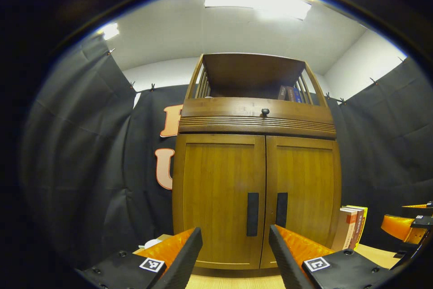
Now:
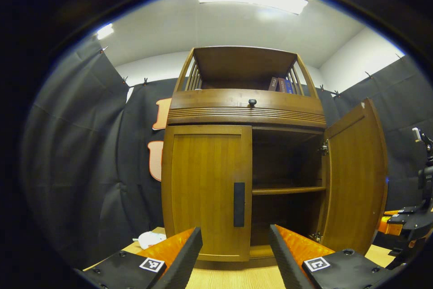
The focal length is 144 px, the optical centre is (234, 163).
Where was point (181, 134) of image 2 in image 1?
[193, 143]
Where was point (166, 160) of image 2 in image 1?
[177, 169]
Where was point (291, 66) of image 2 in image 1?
[299, 74]
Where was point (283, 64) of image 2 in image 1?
[291, 72]
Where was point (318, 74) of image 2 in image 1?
[323, 81]
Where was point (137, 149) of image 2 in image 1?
[144, 155]
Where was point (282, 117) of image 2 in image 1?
[294, 127]
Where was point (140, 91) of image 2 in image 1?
[147, 97]
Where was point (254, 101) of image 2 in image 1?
[267, 110]
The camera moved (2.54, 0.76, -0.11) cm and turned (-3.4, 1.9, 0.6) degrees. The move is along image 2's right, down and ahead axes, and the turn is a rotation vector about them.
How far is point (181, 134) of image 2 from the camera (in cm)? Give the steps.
Match in image 1: (193, 143)
Lens distortion: too large to triangulate
Depth ≈ 42.0 cm
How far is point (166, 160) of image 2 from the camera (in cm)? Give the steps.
Match in image 1: (177, 169)
Lens distortion: too large to triangulate
Depth ≈ 40.6 cm
